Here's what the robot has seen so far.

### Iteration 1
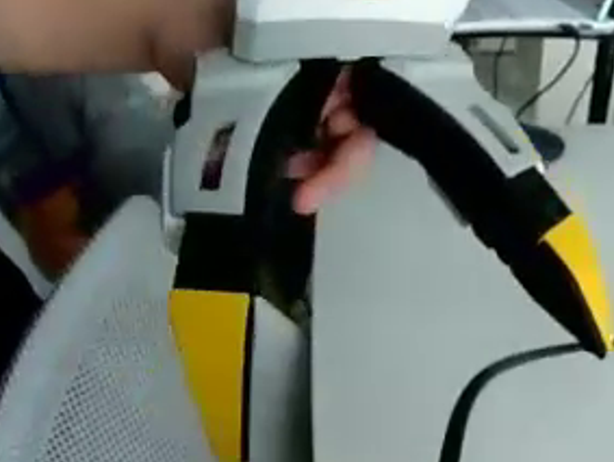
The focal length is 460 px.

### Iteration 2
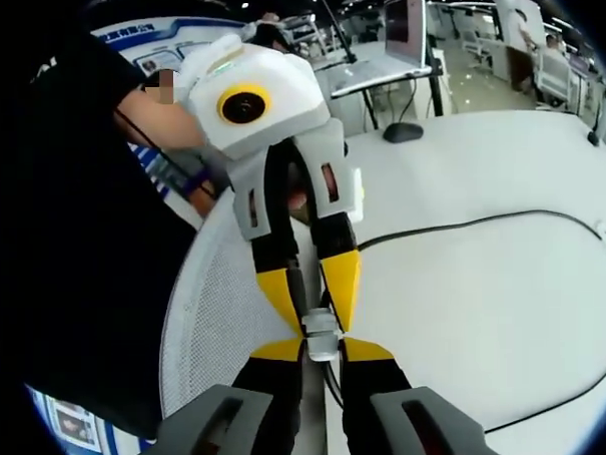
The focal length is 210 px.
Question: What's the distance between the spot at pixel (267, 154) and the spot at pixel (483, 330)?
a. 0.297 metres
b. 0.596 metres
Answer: a

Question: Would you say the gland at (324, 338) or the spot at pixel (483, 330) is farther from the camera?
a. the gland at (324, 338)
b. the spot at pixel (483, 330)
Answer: b

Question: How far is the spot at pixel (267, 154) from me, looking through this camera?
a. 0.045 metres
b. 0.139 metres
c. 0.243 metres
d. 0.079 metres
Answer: b

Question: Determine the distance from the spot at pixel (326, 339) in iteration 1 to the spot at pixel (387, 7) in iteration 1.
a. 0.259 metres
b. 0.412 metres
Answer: a

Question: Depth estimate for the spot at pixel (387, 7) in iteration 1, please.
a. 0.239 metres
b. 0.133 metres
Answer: b

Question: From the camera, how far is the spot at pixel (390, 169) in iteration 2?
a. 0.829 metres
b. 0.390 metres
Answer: b

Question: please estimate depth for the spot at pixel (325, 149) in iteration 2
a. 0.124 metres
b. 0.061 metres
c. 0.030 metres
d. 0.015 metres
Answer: a

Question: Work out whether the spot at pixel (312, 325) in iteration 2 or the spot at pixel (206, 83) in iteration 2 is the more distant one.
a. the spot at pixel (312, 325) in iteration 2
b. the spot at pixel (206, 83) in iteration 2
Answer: a

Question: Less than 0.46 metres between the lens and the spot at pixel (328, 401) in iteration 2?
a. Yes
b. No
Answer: a

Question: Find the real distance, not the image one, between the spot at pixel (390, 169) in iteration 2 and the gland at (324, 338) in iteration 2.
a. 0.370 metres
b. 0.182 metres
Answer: a

